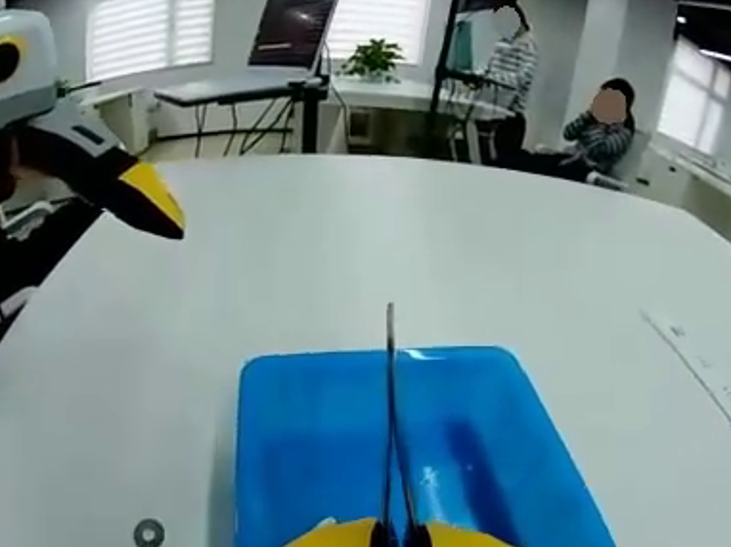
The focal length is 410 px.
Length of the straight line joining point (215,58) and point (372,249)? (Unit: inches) In the real scene, point (215,58) and point (372,249) are separated by 171.2 in, point to point.
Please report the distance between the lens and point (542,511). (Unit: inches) The estimated depth of point (542,511) from the camera is 5.1 in.
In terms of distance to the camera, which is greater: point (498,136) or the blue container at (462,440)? Ranking point (498,136) and the blue container at (462,440) by depth, the farther comes out as point (498,136).
